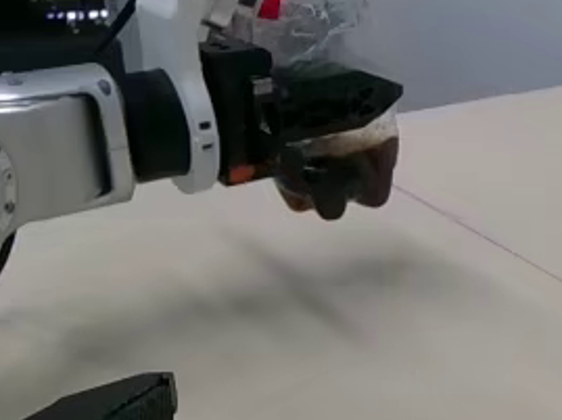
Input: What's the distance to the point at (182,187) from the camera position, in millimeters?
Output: 374
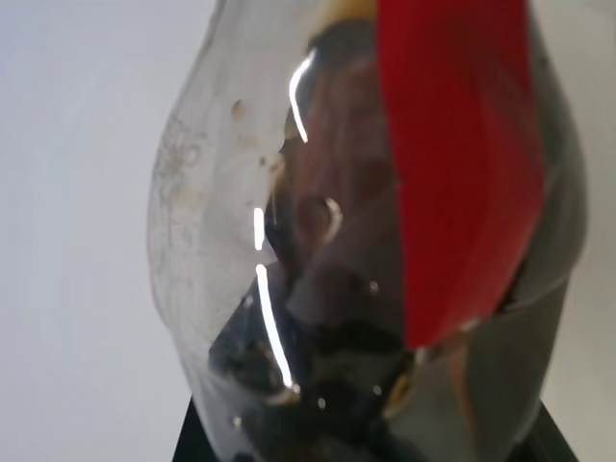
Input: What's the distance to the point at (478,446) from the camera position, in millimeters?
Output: 66
